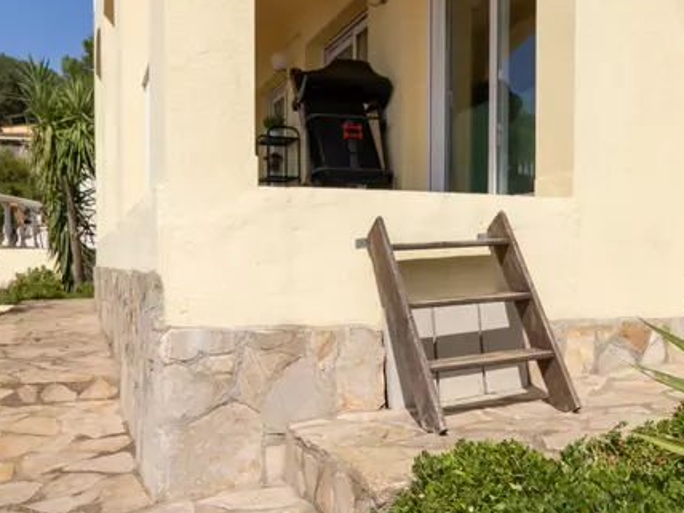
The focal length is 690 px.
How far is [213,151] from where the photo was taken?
2732 millimetres

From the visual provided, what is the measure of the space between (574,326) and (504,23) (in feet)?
7.77

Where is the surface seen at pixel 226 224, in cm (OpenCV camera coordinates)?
(-48, -13, 275)

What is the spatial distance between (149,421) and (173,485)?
10.9 inches

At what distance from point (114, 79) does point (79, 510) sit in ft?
13.8

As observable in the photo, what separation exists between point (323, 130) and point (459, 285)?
2818 mm

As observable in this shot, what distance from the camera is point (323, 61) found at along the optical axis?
794 centimetres

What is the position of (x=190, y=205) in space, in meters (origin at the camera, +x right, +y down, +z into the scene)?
(-0.61, -0.21, 2.70)

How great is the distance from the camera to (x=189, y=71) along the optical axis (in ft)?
8.86

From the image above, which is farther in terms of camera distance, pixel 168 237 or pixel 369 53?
pixel 369 53

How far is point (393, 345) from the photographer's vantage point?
2973mm

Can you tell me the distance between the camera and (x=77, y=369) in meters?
5.10

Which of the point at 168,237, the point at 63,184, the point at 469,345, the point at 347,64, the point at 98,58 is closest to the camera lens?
the point at 168,237

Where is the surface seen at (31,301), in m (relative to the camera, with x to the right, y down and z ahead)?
(-5.99, 0.85, 12.87)

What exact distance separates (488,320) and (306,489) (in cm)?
120

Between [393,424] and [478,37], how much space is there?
3351 mm

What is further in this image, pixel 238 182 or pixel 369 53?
pixel 369 53

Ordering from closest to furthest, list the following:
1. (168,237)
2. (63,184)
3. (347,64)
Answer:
(168,237) < (347,64) < (63,184)

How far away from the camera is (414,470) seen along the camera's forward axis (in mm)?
2215

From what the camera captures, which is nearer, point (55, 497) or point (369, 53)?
point (55, 497)

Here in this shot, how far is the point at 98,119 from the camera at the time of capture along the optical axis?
8397 millimetres

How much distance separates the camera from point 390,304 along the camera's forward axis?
9.55 ft

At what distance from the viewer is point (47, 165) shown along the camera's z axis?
539 inches
